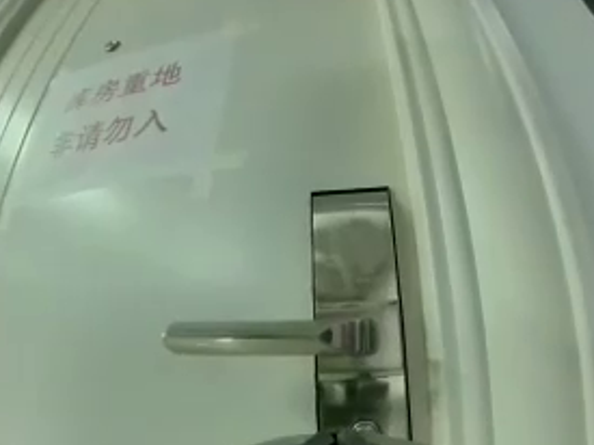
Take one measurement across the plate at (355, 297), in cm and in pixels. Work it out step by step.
Physical size ≈ 6.2 cm
Edge pixels: (317, 316), (401, 312)
Size in pixels = √((401 − 317)² + (316 − 312)²) = 84 px
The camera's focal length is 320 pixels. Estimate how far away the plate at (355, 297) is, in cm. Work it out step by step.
Distance from the camera = focal length × physical size / size in pixels = 320 × 6.2 / 84 = 23.6 cm
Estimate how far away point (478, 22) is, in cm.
25.6
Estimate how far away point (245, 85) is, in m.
0.320
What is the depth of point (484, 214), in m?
0.215
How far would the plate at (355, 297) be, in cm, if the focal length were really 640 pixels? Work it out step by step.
Distance from the camera = focal length × physical size / size in pixels = 640 × 6.2 / 84 = 47.2 cm
